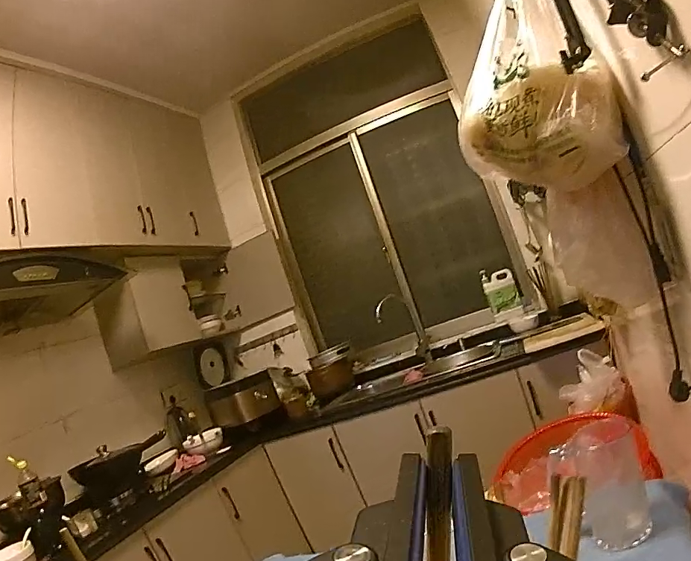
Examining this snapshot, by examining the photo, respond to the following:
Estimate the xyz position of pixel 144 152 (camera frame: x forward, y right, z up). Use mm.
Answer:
(2103, -1031, 666)

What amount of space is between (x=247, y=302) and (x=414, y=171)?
1138 millimetres

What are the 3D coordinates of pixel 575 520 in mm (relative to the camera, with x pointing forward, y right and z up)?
(250, 153, -162)

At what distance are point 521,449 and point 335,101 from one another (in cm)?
210.9

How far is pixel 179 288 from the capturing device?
7.146ft

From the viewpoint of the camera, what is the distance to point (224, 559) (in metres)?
1.375

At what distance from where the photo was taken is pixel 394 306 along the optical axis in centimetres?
232.8

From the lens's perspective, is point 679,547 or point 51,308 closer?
point 679,547

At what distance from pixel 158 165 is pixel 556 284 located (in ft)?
6.666

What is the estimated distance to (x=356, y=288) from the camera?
94.43 inches

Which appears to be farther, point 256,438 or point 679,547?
point 256,438

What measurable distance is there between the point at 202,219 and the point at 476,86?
2.016m

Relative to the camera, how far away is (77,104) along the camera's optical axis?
1.724 metres

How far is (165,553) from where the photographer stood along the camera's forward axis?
1181mm

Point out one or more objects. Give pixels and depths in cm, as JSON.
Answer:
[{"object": "pitcher", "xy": [612, 499], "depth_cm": 41.1}]

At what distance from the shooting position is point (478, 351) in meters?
1.813

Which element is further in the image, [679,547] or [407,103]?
[407,103]

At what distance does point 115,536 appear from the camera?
1.072 m
